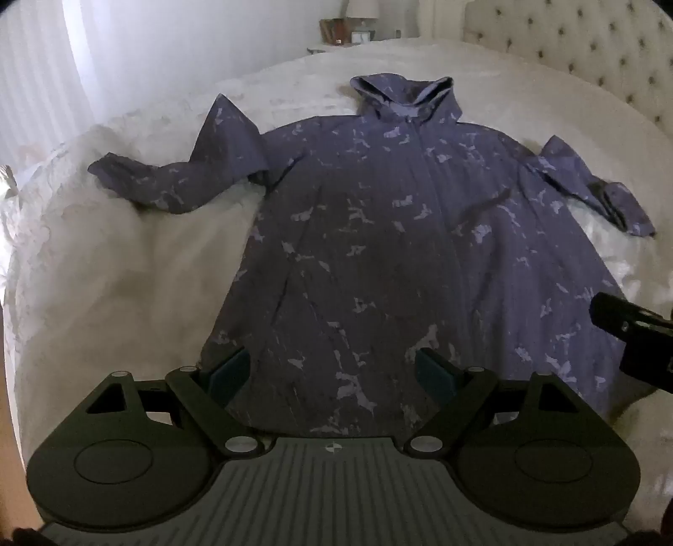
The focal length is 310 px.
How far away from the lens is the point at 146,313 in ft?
0.868

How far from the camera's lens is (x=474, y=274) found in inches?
11.36

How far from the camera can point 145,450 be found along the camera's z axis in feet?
0.170

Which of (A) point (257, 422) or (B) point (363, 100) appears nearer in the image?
(A) point (257, 422)

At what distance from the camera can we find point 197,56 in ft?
3.560

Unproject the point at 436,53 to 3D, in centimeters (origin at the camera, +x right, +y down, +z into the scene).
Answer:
(36.8, -86.9, 90.1)

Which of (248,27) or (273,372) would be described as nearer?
(273,372)

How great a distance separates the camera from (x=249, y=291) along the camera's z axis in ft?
0.924

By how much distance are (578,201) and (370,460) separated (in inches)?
21.10

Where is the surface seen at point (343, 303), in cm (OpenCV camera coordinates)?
(0.4, 1.6, 27.4)

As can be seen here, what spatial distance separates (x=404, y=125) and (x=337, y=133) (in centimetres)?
12.6

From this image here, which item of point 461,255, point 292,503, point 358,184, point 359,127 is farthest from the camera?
point 359,127

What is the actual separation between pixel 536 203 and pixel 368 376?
34.1cm

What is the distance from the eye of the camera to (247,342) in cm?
25.1

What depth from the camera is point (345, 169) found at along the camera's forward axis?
0.411 metres

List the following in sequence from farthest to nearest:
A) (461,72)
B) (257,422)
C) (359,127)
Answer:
(461,72) → (359,127) → (257,422)

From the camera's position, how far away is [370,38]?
4.454ft

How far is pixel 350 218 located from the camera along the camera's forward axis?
344 mm

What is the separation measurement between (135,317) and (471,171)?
46.9 cm

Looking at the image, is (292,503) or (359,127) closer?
(292,503)

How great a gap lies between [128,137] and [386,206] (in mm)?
578

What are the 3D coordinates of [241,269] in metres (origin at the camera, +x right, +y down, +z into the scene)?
(-0.095, -0.014, 0.297)
